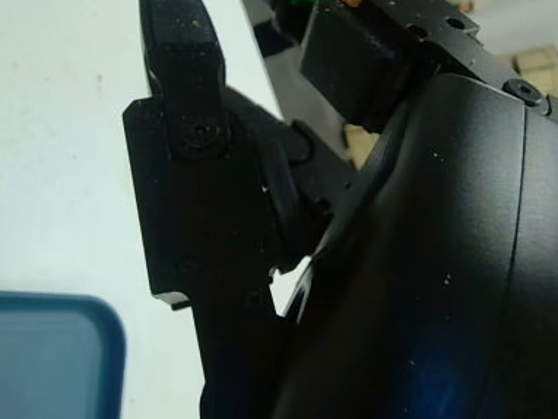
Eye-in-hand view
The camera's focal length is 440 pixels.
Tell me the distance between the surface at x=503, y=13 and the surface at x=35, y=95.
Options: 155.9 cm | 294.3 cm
294.3 cm
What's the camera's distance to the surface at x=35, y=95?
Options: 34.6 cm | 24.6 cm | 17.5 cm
24.6 cm
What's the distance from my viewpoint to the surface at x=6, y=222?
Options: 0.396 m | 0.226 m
0.226 m
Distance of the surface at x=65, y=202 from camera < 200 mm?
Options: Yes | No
No
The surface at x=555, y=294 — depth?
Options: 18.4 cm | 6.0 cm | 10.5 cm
6.0 cm
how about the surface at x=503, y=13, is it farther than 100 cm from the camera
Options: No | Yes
Yes
